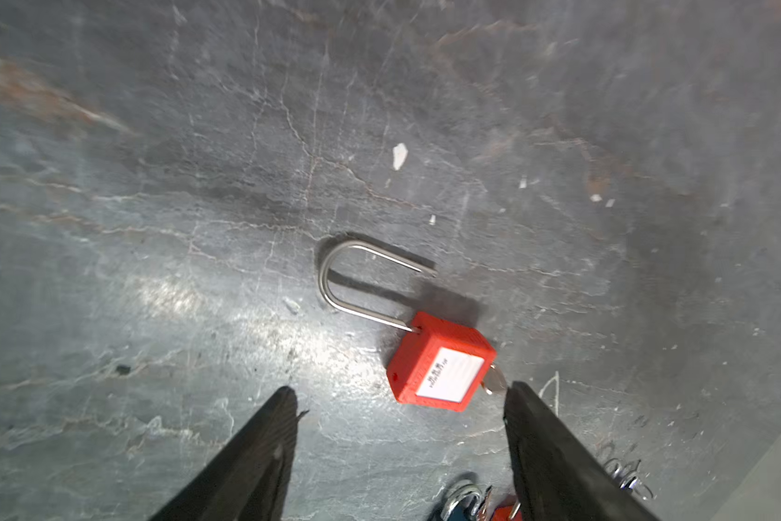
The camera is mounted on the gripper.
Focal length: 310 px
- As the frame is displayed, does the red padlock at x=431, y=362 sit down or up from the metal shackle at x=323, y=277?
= down
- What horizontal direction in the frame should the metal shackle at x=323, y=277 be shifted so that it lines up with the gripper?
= right
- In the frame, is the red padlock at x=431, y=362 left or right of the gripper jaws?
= right
